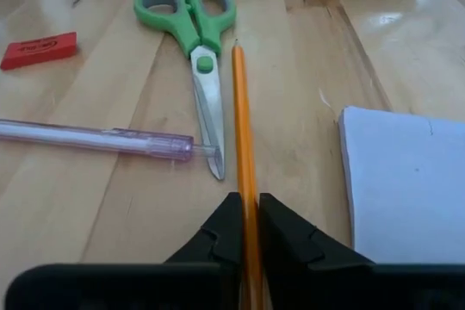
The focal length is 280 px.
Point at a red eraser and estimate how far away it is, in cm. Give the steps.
Location: (43, 50)
Edge pixels: (2, 57), (76, 43)
Size in the image = √((76 − 2)² + (57 − 43)²) = 75 px
Real size ≈ 4.7 cm
Depth = focal length × real size ÷ size in the image = 280 × 4.7 ÷ 75 = 17.5 cm
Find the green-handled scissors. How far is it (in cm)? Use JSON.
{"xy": [198, 41], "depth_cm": 18.1}
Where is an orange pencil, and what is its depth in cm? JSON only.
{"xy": [244, 137], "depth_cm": 13.3}
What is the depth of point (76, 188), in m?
0.124
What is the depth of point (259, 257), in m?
0.098
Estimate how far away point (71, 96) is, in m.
0.161
